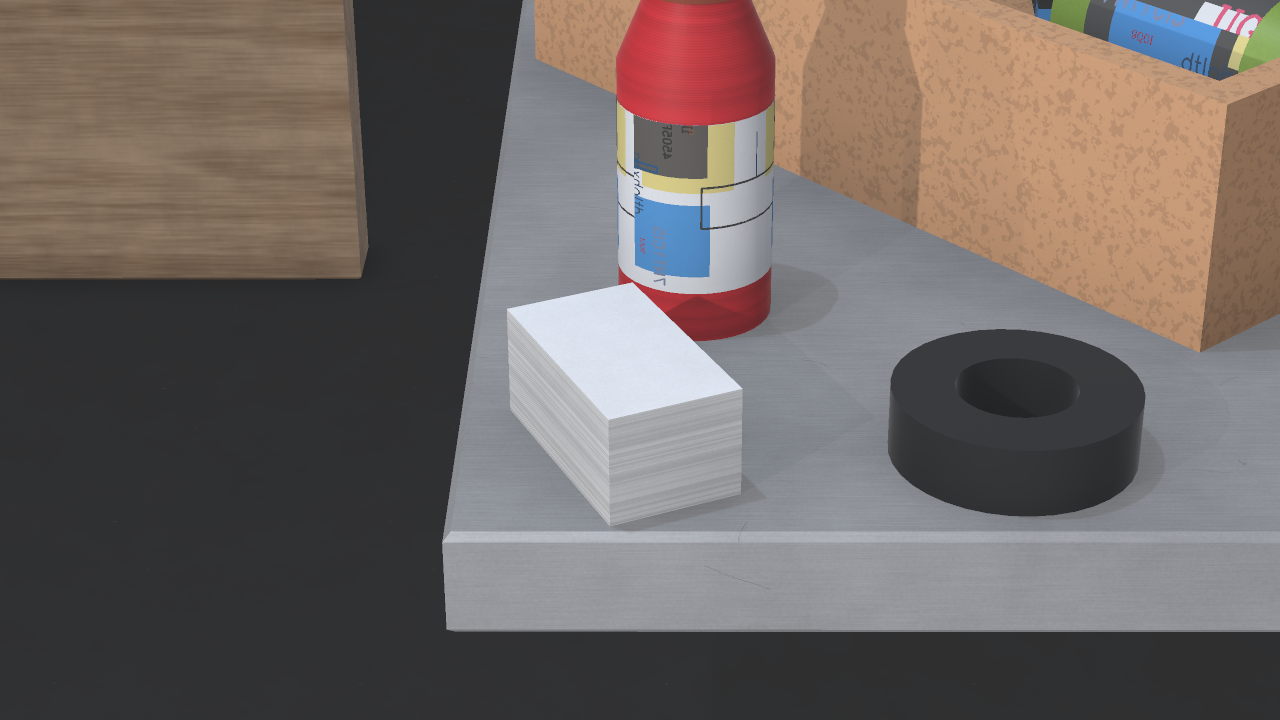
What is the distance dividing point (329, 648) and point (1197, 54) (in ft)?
4.38

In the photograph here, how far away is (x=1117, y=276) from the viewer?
724mm

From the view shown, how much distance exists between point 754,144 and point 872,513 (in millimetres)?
119

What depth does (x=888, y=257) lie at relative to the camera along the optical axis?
0.76 m

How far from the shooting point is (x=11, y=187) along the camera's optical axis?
8.488 feet

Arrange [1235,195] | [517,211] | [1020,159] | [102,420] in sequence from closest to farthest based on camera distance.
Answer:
[1235,195]
[1020,159]
[517,211]
[102,420]

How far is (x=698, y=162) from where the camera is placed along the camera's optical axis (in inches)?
27.20

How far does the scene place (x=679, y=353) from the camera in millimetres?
646

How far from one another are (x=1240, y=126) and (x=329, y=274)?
6.589ft

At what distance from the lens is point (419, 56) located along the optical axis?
319.6 cm

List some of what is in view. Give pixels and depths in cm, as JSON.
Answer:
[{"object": "block", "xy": [625, 403], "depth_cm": 62.3}]

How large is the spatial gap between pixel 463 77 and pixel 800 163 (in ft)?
7.71

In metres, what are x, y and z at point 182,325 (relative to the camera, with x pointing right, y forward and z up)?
(-0.462, 2.547, 0.035)

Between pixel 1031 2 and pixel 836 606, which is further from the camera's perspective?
pixel 1031 2

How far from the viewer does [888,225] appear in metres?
0.78

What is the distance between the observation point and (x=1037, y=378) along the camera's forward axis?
2.190 ft

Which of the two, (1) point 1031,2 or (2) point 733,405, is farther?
(1) point 1031,2

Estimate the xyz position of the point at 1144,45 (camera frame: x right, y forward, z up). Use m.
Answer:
(0.168, 0.839, 0.104)
